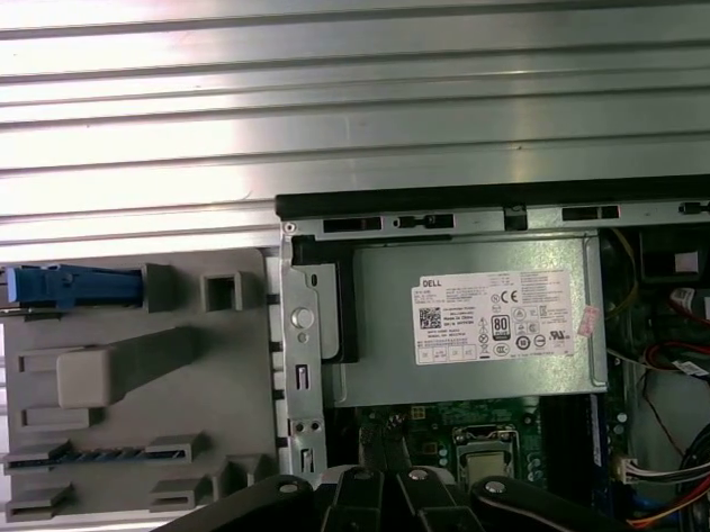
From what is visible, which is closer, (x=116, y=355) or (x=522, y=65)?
(x=116, y=355)

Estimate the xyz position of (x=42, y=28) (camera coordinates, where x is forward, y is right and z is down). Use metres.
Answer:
(0.381, -0.269, -0.204)

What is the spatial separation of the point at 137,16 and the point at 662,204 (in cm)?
41.6

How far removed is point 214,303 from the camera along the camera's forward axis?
0.338 metres

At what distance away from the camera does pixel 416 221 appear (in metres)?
0.207

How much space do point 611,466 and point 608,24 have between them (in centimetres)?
36.5

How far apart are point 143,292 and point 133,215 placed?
84 mm

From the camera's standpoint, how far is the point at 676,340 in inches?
12.43

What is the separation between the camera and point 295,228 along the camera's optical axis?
207mm

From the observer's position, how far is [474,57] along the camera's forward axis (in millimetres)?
380

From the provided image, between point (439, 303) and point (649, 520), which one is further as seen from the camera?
point (649, 520)

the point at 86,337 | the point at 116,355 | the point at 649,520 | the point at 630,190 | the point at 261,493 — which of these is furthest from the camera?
the point at 86,337

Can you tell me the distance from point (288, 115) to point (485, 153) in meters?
0.170

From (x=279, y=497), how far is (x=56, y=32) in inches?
17.54

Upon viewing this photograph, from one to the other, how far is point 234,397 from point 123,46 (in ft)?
1.025

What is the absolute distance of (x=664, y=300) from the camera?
316 mm

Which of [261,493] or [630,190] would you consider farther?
[630,190]

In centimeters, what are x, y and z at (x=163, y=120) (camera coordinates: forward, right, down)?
(37.8, -16.2, -12.3)

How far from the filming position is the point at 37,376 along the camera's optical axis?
358mm

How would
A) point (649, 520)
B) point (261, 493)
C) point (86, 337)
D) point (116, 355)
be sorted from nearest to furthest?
1. point (261, 493)
2. point (116, 355)
3. point (649, 520)
4. point (86, 337)

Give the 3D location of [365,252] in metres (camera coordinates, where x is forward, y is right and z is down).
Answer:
(0.215, 0.005, -0.006)

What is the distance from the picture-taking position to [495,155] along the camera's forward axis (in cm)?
37.8

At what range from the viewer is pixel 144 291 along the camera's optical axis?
0.328 metres
